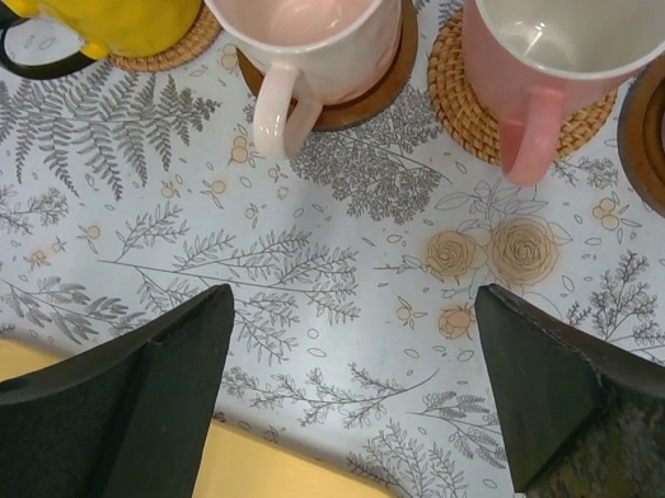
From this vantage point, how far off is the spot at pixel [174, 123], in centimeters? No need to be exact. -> 32 centimeters.
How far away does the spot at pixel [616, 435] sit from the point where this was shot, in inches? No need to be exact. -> 3 inches.
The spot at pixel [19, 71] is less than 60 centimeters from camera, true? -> Yes.
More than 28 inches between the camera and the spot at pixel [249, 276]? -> No.
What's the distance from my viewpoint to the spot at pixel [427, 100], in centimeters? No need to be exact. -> 29 centimeters.
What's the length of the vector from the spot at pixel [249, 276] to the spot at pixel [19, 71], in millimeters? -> 163 millimeters.
